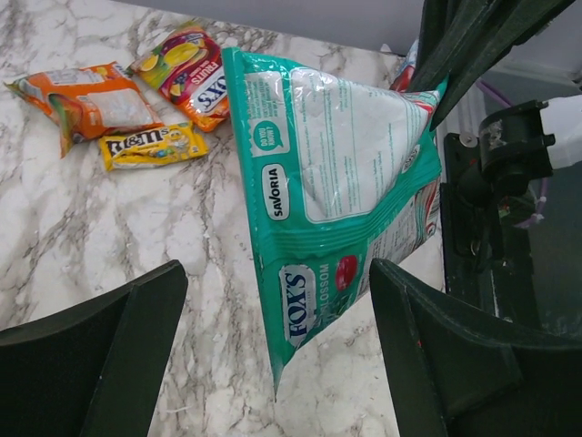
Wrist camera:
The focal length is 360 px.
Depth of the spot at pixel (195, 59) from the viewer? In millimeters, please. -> 502
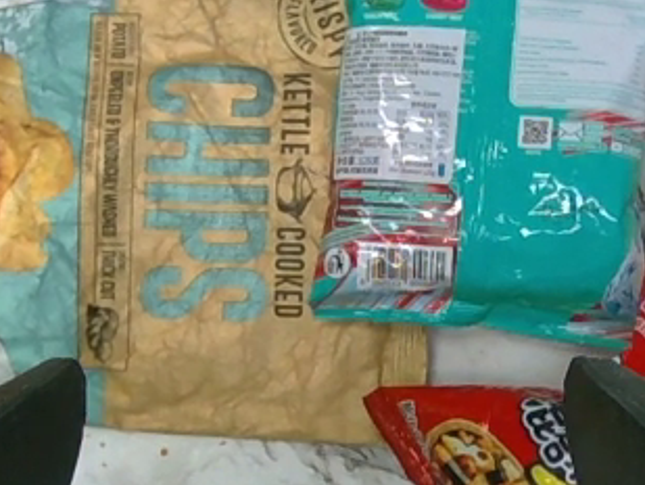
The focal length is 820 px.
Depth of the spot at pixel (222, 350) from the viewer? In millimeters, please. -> 349
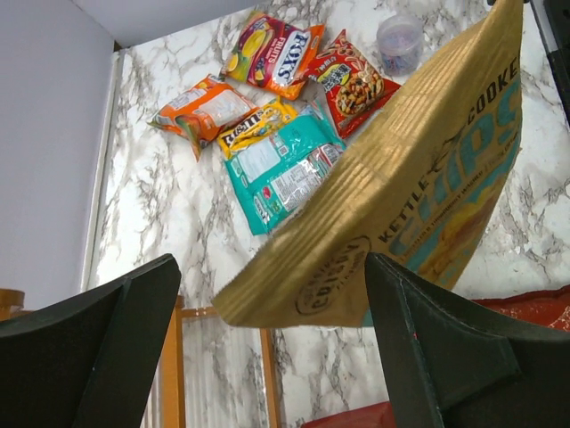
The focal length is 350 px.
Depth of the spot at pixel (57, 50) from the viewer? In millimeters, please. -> 619
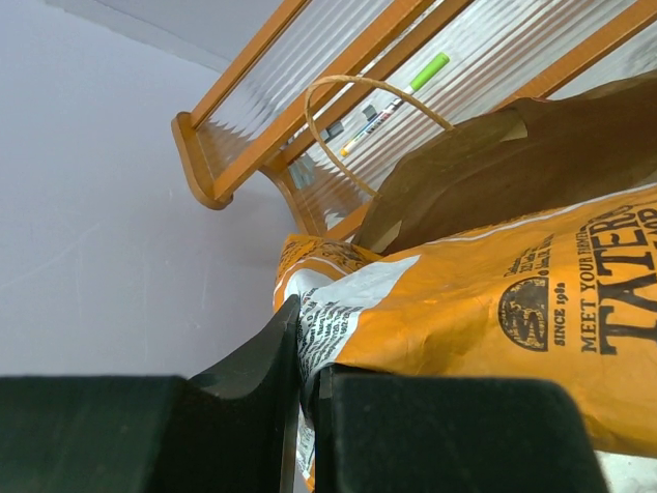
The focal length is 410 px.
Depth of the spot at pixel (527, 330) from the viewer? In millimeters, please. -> 78
